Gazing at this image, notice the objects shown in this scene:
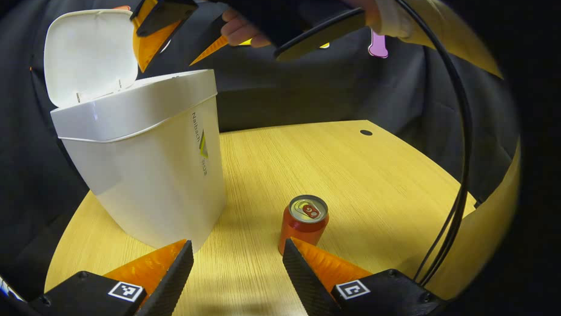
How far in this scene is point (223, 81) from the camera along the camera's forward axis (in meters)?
0.516

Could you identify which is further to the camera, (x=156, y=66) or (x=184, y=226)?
(x=156, y=66)

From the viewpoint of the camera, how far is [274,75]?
0.561 m

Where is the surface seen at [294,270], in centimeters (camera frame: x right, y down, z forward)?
(1.4, 8.7, 11.4)

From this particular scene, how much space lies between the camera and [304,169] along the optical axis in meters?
0.478

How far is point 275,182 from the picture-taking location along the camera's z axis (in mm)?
428

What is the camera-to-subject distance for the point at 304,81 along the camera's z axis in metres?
0.609

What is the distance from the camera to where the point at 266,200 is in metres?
0.378

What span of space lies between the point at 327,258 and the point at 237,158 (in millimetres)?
434

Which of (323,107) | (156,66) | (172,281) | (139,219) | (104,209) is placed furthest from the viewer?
(323,107)

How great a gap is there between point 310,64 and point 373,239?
58.4 centimetres

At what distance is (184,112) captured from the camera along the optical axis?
173 mm

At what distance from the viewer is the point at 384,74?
691mm

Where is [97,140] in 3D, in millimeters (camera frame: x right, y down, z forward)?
(-155, -20, 111)

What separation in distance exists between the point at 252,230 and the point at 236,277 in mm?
100

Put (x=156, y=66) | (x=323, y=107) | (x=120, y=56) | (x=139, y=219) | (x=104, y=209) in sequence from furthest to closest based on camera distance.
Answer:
(x=323, y=107)
(x=156, y=66)
(x=104, y=209)
(x=120, y=56)
(x=139, y=219)

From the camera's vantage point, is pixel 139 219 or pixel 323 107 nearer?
pixel 139 219

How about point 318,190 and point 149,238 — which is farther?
point 318,190

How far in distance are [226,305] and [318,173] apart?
1.222ft

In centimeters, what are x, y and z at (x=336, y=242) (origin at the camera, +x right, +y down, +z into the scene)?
(10.3, 16.1, 29.9)

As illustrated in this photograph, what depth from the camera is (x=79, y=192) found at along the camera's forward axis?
1.396 ft

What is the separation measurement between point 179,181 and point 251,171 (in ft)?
0.908

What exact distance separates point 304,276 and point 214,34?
615 millimetres
